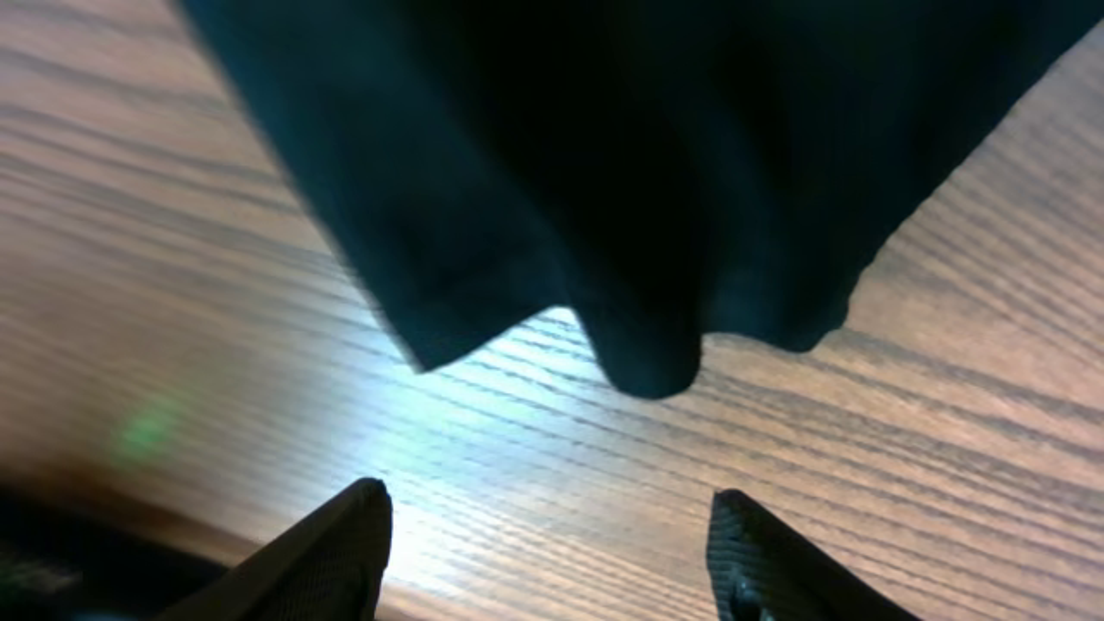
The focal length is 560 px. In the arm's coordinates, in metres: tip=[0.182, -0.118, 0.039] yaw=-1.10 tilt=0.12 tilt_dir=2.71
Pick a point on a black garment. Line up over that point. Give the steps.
Black garment: at (652, 163)
Going straight down, the gripper lands at: (569, 345)
Offset right in the picture: about 0.015 m
Offset up in the picture: about 0.050 m
Picture right, in the arm's axes = (cos(yaw), sin(yaw)) = (cos(-1.10), sin(-1.10)) = (0.454, -0.891)
Picture up, in the arm's axes = (-sin(yaw), cos(yaw)) = (0.891, 0.454)
Move = offset right * picture right + offset up * picture up = 0.015 * (0.454, -0.891) + 0.050 * (0.891, 0.454) = (0.051, 0.009) m
Target = tip + move = (0.182, -0.118) + (0.051, 0.009) = (0.233, -0.109) m
Distance to move = sqrt(0.051^2 + 0.009^2) = 0.052 m
Lined up before moving (within 0.02 m)? 0.052 >= 0.02, so no
